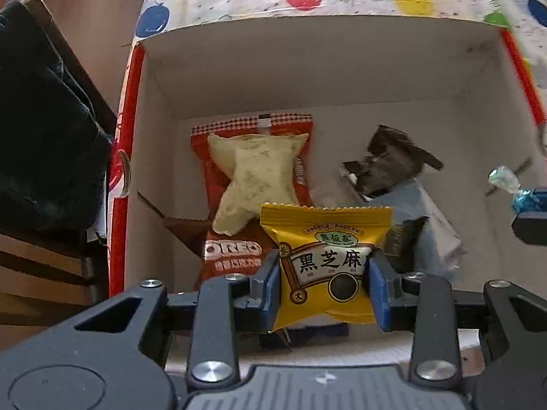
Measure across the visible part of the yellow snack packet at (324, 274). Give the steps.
Physical size ≈ 4.0 cm
Edges: (323, 313), (326, 208)
Apparent size = √((326 - 323)² + (313 - 208)²) = 105 px
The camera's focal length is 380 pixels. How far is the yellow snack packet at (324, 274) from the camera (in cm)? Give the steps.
Depth = focal length · physical size / apparent size = 380 · 4.0 / 105 = 14.5 cm
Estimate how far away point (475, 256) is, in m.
0.297
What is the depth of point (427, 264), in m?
0.251
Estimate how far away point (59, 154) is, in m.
0.471
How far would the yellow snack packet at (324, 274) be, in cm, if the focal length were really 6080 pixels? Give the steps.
Depth = focal length · physical size / apparent size = 6080 · 4.0 / 105 = 231.6 cm
